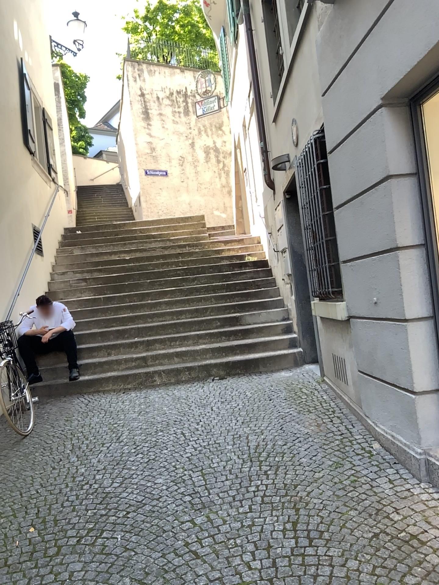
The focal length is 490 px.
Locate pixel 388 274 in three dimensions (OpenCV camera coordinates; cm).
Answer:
(99, -10, 288)

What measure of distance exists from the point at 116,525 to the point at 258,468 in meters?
0.94

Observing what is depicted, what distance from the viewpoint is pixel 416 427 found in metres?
2.68

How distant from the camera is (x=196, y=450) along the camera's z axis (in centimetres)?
353

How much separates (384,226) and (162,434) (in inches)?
92.6

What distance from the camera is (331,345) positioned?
4.30 meters

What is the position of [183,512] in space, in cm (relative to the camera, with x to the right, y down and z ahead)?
(-20, 120, 266)

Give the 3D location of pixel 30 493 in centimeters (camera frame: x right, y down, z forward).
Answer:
(-121, 128, 309)

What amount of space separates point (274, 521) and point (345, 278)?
5.76 ft

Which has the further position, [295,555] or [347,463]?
[347,463]

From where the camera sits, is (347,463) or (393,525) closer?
(393,525)

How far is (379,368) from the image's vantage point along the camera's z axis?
3117 mm

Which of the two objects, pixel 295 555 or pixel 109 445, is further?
pixel 109 445

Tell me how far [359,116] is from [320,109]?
2.83ft

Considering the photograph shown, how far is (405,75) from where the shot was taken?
2418 mm

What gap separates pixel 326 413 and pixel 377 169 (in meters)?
2.02

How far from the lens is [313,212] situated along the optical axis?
4180 mm

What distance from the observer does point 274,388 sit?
4934 millimetres

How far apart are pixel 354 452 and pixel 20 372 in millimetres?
3102

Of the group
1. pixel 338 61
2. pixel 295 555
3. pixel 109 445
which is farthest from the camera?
pixel 109 445

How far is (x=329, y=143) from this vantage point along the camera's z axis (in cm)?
354

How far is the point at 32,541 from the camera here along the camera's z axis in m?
2.53

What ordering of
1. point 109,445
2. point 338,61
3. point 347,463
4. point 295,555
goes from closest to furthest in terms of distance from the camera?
1. point 295,555
2. point 347,463
3. point 338,61
4. point 109,445
